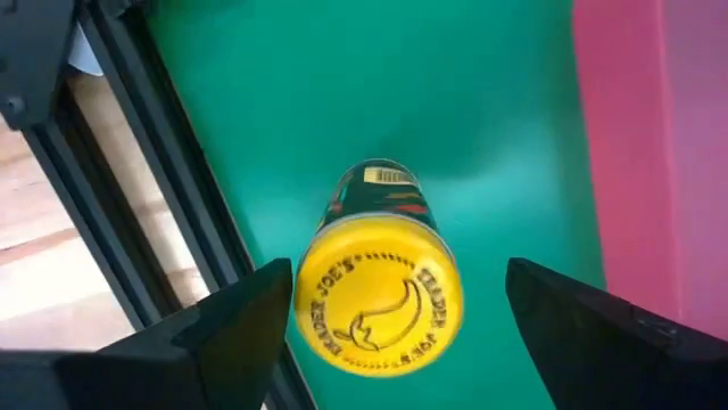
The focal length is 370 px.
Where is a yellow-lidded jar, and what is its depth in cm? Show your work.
Pixel: (378, 298)
Edges: (294, 311), (442, 241)
Apparent span = √((442 - 294)² + (311 - 241)²) = 164 px
Real span ≈ 4.6 cm
Distance = focal length × real span / apparent span = 370 × 4.6 / 164 = 10.4 cm
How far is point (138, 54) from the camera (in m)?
0.18
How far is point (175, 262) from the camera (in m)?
0.22
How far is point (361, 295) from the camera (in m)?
0.10
